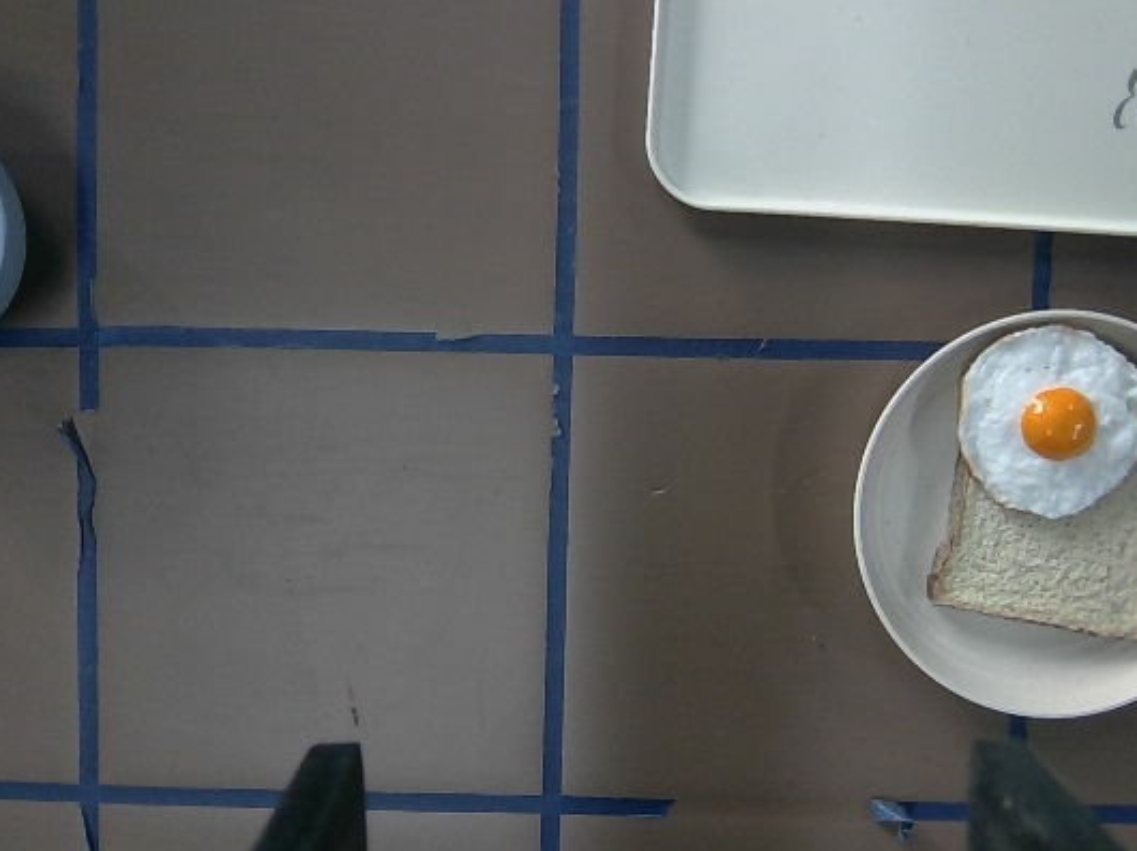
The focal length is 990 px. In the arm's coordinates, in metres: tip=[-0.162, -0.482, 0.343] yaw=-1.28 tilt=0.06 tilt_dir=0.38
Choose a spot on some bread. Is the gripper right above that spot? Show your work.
Bread: pixel (1078, 573)
Where the gripper would land: (609, 489)
Offset right in the picture: about 0.233 m
Offset up in the picture: about -0.042 m
Picture right, in the arm's axes = (cos(yaw), sin(yaw)) = (cos(-1.28), sin(-1.28)) = (0.287, -0.958)
Picture up, in the arm's axes = (-sin(yaw), cos(yaw)) = (0.958, 0.287)
Move = offset right * picture right + offset up * picture up = 0.233 * (0.287, -0.958) + (-0.042) * (0.958, 0.287) = (0.027, -0.235) m
Target = tip + move = (-0.162, -0.482) + (0.027, -0.235) = (-0.135, -0.717) m
Distance to move = sqrt(0.027^2 + (-0.235)^2) = 0.237 m
Lined up (within 0.02 m)? 0.237 >= 0.02, so no
